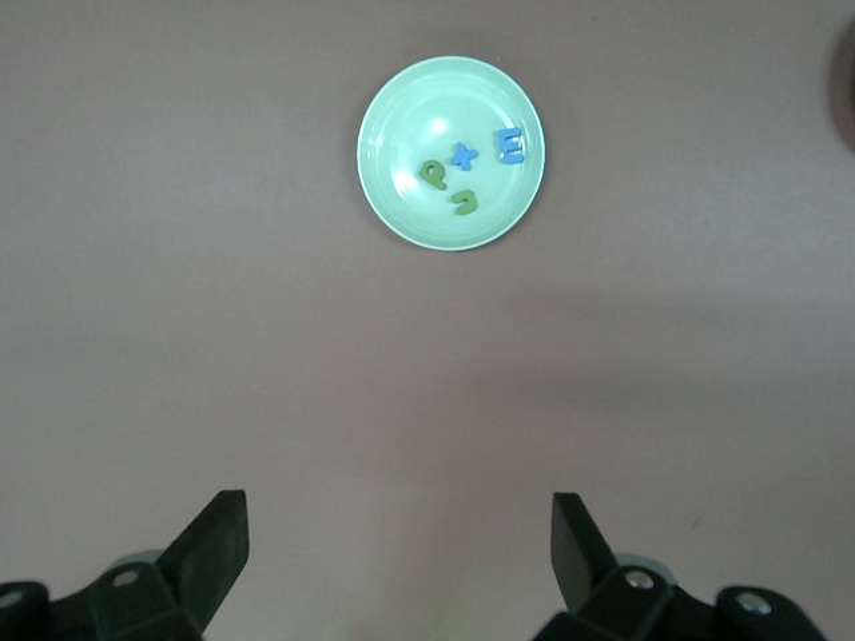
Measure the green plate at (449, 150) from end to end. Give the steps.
True span ≈ 20.0 cm
Endpoints: (450, 56), (450, 250)
Apparent span = 250 - 56 = 194 px
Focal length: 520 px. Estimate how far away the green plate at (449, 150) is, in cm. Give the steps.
Depth = focal length * true span / apparent span = 520 * 20.0 / 194 = 53.6 cm
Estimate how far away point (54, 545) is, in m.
0.662
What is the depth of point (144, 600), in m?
0.097
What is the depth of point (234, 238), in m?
0.593
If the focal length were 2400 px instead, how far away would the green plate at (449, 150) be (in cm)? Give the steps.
Depth = focal length * true span / apparent span = 2400 * 20.0 / 194 = 247.4 cm
